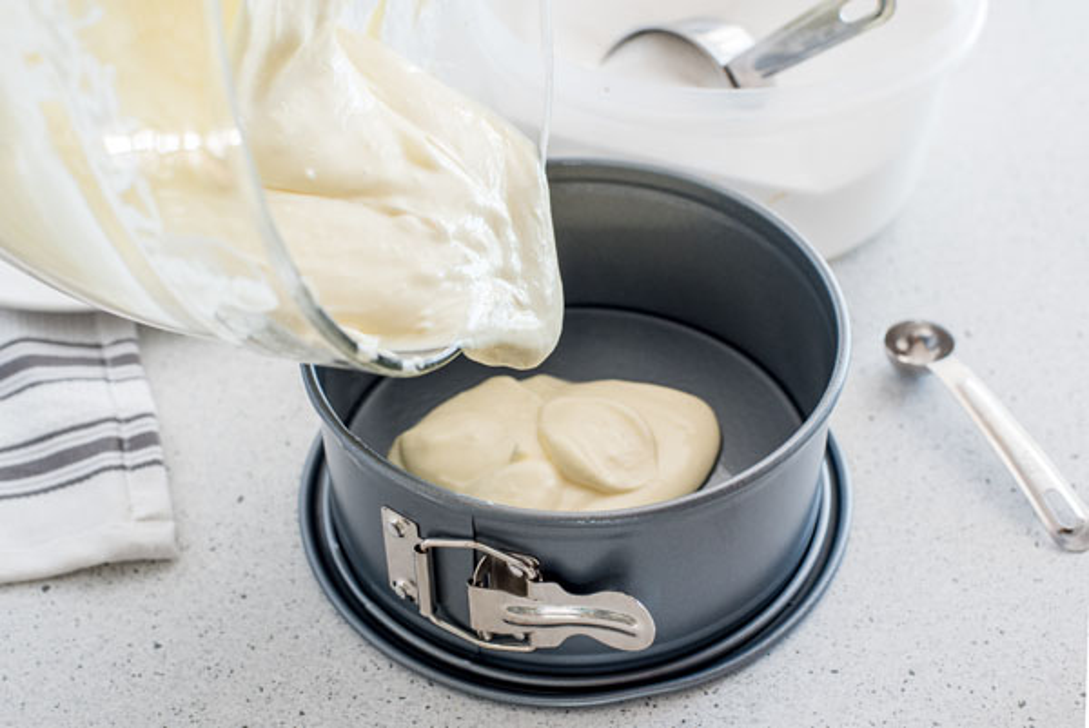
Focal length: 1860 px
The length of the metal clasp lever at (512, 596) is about 3.2 in.
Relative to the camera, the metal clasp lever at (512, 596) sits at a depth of 21.7 in.
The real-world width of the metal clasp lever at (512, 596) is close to 1.1 in.
